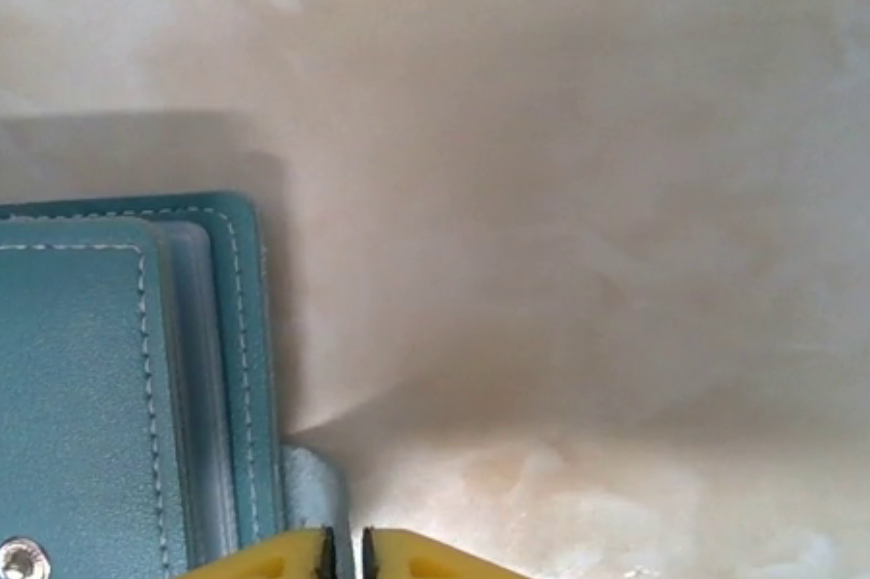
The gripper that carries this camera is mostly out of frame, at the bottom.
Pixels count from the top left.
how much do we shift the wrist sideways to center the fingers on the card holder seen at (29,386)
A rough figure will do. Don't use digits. five centimetres left
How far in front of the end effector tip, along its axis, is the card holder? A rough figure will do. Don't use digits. two centimetres
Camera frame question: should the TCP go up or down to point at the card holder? up
